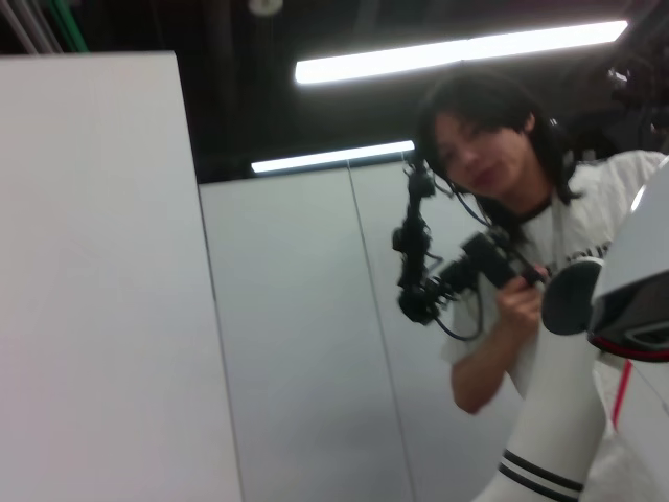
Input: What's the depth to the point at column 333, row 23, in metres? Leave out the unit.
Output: 3.73
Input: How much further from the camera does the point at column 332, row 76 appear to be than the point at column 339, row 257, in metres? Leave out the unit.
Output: 2.24
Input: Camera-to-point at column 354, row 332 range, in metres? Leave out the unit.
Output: 1.43
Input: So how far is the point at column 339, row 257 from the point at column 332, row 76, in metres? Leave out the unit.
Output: 2.47
